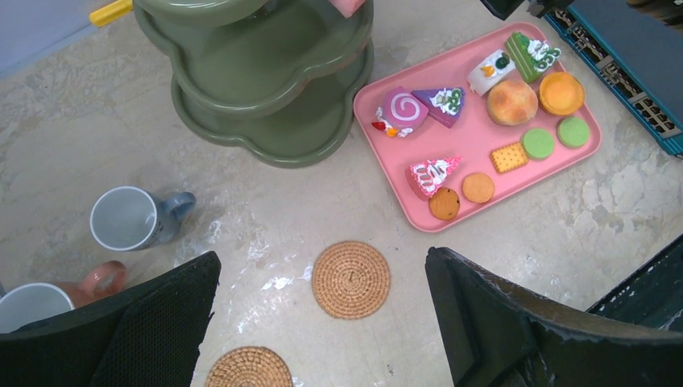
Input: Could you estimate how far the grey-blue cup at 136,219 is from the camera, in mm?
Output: Roughly 419 millimeters.
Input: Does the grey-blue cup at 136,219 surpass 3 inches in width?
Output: No.
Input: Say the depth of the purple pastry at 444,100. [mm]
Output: Roughly 451 millimeters.
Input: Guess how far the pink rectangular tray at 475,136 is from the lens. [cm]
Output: Roughly 48.4 centimeters.
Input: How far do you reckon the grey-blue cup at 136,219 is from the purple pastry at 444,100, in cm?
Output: Roughly 41.6 centimeters.
